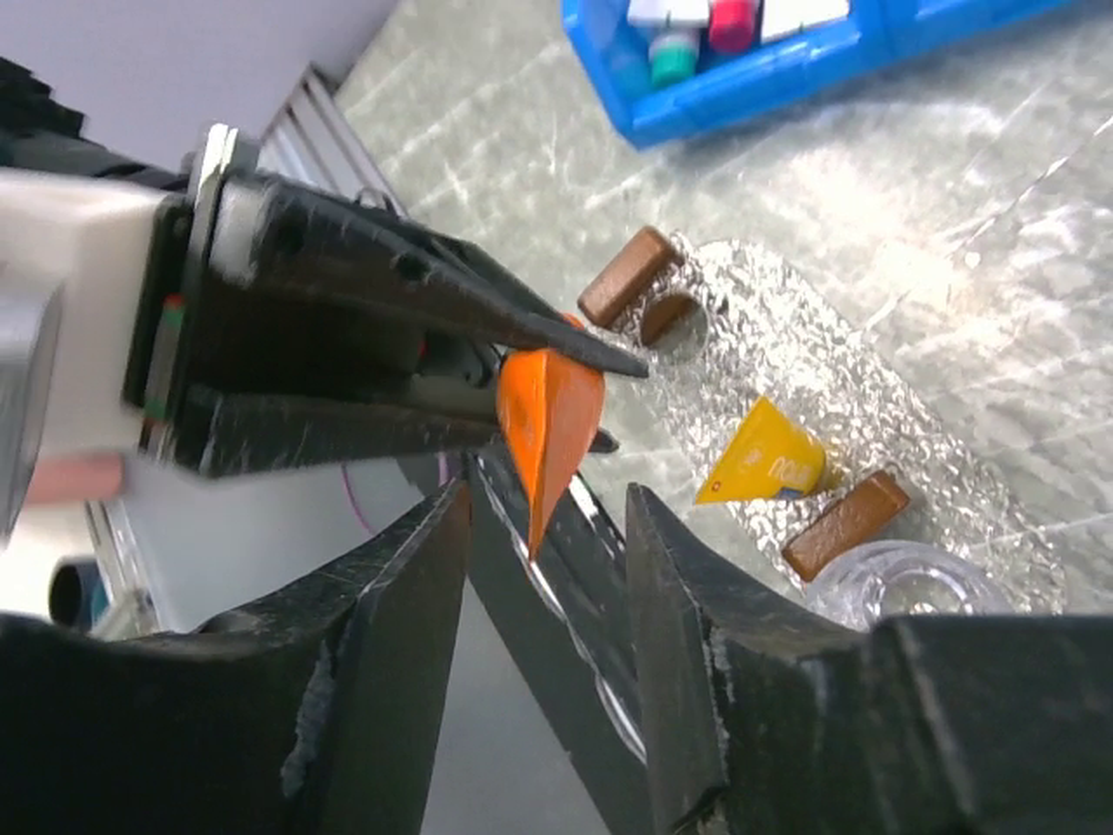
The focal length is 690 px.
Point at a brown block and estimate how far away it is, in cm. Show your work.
Position in the image: (872, 505)
Endpoints: (793, 569), (899, 484)
Size in the image = √((899 - 793)² + (569 - 484)²) = 136 px
Actual size ≈ 5.9 cm
Depth = focal length · actual size / size in the image = 690 · 5.9 / 136 = 29.9 cm
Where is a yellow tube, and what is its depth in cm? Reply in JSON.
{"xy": [774, 460], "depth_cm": 26.9}
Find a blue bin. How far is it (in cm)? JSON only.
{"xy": [882, 33], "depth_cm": 33.7}
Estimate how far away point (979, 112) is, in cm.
35.8
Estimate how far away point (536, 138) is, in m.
0.515
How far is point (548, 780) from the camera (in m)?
0.454
